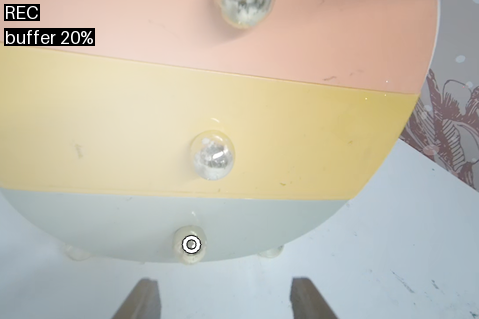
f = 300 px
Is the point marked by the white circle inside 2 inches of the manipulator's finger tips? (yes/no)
No.

